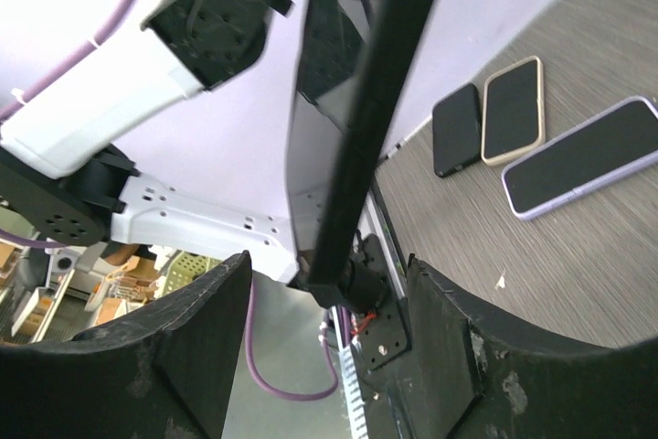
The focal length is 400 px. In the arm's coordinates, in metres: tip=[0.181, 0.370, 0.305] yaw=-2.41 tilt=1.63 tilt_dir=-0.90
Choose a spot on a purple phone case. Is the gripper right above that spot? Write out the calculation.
Purple phone case: at (656, 155)
Going straight down, the gripper lands at: (610, 432)
Offset right in the picture ≈ 0.136 m
Offset up in the picture ≈ 0.191 m
Picture right, in the arm's axes = (cos(yaw), sin(yaw)) = (cos(-2.41), sin(-2.41)) = (-0.744, -0.668)
Picture up, in the arm's axes = (-sin(yaw), cos(yaw)) = (0.668, -0.744)
Move = offset right * picture right + offset up * picture up = 0.136 * (-0.744, -0.668) + 0.191 * (0.668, -0.744) = (0.026, -0.233) m
New position = tip + move = (0.181, 0.370) + (0.026, -0.233) = (0.207, 0.137) m
Length of the move = sqrt(0.026^2 + (-0.233)^2) = 0.234 m
Lined up (within 0.02 m)? 0.234 >= 0.02, so no
